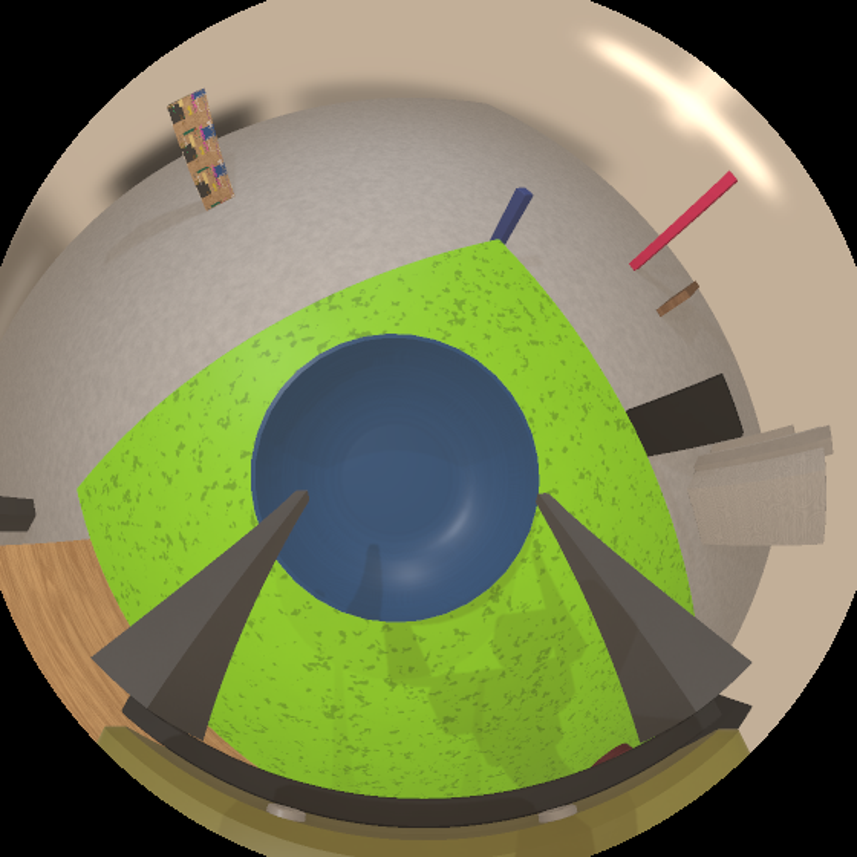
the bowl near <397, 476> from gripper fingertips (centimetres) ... 7.3
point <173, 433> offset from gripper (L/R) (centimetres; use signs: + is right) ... -19.8
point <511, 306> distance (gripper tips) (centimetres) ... 20.4
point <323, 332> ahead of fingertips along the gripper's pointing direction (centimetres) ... 11.4
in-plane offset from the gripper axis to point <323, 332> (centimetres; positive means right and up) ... [-7.7, 7.2]
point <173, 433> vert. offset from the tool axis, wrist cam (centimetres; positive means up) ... 1.0
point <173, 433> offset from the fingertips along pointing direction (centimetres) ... 5.5
